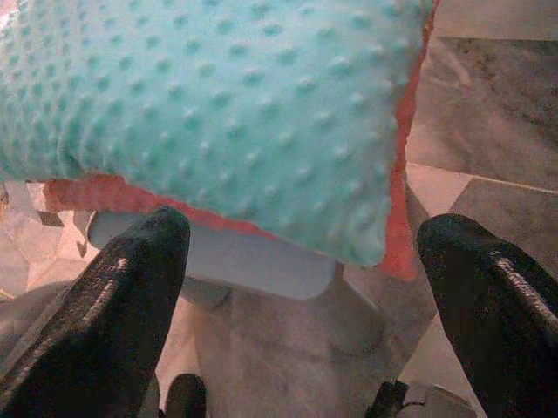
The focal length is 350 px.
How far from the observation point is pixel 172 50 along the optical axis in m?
0.175

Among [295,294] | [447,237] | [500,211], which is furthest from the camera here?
[500,211]

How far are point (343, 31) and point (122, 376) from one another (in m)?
0.156

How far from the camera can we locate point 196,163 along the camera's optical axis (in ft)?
0.566

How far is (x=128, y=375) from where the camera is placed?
6.7 centimetres

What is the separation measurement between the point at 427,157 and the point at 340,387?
0.435 m

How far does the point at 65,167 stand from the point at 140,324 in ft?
0.620

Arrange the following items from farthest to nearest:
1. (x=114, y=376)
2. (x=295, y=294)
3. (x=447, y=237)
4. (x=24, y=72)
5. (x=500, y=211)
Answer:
1. (x=500, y=211)
2. (x=295, y=294)
3. (x=24, y=72)
4. (x=447, y=237)
5. (x=114, y=376)

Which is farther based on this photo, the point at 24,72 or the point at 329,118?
the point at 24,72

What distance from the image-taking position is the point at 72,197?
1.072 feet

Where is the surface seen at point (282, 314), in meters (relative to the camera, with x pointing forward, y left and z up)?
(0.650, -0.004, -0.193)

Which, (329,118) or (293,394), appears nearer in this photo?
(329,118)

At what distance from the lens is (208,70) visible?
166mm

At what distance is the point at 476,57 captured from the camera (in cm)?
71.3

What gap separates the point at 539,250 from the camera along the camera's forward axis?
0.547 meters

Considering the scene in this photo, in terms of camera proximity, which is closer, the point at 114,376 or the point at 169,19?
the point at 114,376

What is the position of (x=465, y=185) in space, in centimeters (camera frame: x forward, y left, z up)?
(62.2, -32.7, 4.3)

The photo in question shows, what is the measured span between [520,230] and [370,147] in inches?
21.04

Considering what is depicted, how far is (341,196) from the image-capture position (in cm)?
16.3

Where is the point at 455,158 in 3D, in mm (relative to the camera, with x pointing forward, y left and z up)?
(645, -321, 94)

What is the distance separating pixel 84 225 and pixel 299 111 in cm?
33.5

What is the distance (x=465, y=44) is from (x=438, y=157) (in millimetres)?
275

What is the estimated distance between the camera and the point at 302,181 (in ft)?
0.528
